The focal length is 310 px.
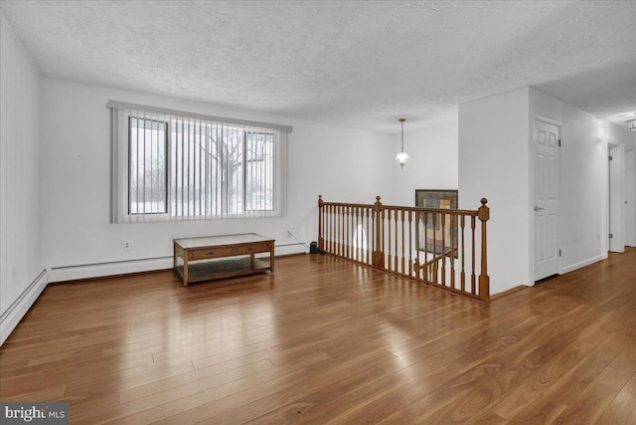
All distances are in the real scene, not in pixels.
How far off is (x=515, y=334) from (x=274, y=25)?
3159 mm

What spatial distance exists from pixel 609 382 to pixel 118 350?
316cm

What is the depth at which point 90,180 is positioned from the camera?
398 cm

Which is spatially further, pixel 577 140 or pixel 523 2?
pixel 577 140

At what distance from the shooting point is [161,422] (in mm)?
1483

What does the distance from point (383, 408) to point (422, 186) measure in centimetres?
547

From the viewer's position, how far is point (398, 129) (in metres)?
6.58

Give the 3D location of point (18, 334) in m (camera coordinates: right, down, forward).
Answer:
(-2.36, 0.96, 2.43)

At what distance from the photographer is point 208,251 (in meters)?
3.91

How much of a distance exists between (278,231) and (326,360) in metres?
3.60

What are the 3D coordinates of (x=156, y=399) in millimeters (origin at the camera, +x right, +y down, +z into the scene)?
(-867, 1003, 1657)

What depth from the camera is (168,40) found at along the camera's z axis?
2777 millimetres

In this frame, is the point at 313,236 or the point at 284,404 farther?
the point at 313,236

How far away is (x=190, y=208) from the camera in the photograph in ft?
15.0

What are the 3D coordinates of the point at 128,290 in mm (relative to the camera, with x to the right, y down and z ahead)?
(-2204, 903, 3596)

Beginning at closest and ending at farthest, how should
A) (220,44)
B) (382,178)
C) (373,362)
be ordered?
1. (373,362)
2. (220,44)
3. (382,178)

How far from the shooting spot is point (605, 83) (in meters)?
3.71

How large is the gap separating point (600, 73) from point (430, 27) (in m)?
2.38

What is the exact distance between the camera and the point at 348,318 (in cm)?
275

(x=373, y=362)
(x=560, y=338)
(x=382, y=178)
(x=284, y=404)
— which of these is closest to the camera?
(x=284, y=404)

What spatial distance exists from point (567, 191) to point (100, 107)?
6.60 metres

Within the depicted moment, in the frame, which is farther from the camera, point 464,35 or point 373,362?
point 464,35

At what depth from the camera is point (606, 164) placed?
5434 mm
